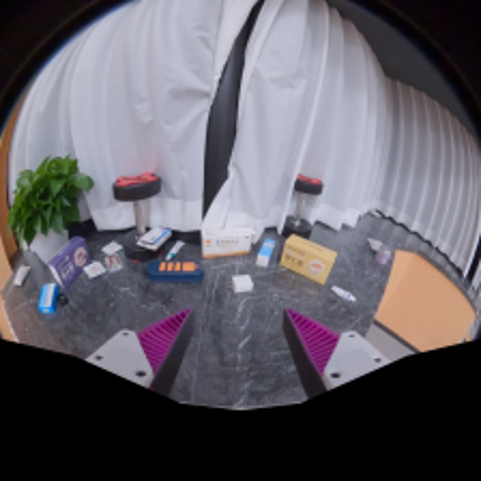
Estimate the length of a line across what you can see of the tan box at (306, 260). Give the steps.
Actual span ≈ 10.6 cm
Edges: (301, 273), (314, 243)
Span in the image = √((314 − 301)² + (273 − 243)²) = 33 px
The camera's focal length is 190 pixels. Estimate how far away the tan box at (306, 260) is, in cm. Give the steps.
Distance = focal length × actual span / span in the image = 190 × 10.6 / 33 = 61.0 cm
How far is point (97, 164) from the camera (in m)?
0.453
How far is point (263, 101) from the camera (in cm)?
44.9
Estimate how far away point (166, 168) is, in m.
0.518
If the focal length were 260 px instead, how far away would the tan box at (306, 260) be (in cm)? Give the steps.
Distance = focal length × actual span / span in the image = 260 × 10.6 / 33 = 83.5 cm
